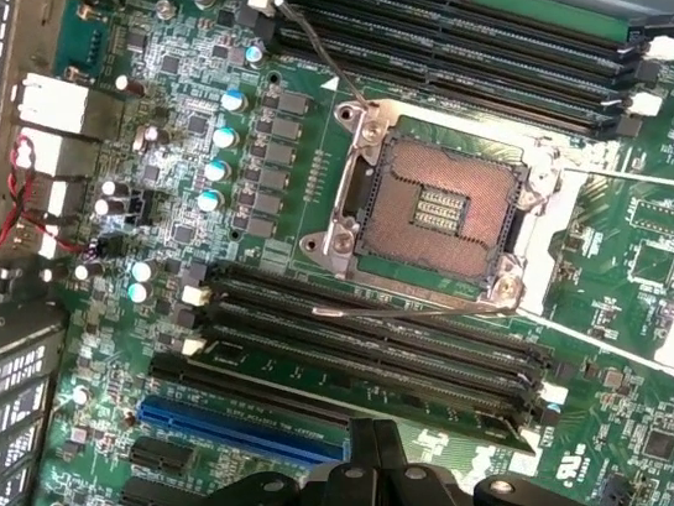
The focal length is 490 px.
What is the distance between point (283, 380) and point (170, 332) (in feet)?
0.205

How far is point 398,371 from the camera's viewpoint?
0.210 m

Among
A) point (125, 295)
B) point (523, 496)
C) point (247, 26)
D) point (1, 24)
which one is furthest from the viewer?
point (125, 295)

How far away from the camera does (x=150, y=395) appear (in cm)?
21.6

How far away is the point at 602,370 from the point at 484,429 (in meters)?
0.063

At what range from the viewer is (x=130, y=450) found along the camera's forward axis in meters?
0.211

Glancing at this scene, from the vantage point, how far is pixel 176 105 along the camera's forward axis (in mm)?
202

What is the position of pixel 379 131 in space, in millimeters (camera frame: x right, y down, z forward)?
(17, -48, 193)

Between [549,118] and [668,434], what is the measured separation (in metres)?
0.147

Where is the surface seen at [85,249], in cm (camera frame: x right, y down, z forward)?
(-9.8, -0.1, 18.7)

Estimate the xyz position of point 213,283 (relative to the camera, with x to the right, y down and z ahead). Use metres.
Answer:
(-0.052, 0.013, 0.206)

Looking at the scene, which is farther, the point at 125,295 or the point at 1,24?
the point at 125,295

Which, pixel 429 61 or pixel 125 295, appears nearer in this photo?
pixel 429 61

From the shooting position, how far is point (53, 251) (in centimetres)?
19.5

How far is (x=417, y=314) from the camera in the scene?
20.7 cm

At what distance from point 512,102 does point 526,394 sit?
11.9 cm

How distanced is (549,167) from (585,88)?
0.111 ft

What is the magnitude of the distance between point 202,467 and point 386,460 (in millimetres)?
135

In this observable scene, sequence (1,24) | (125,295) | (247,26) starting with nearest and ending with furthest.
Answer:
(1,24) → (247,26) → (125,295)

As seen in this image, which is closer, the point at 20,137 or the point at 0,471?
the point at 20,137

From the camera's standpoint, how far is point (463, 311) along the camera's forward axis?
0.205 metres

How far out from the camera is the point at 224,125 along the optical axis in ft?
0.661

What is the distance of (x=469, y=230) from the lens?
0.202 metres
